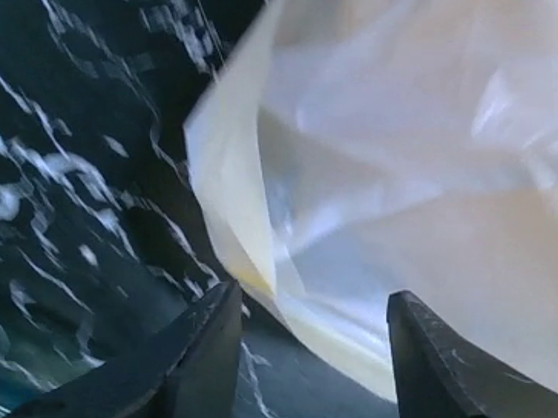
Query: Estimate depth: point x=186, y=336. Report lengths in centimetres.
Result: I'd say 10.5 cm.
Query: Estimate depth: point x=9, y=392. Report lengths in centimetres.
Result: I'd say 24.2 cm.
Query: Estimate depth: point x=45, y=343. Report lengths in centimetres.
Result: I'd say 31.6 cm.
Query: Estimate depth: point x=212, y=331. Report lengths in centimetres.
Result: I'd say 11.2 cm.
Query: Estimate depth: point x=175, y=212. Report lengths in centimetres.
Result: I'd say 33.5 cm.
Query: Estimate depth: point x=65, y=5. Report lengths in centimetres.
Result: I'd say 32.4 cm.
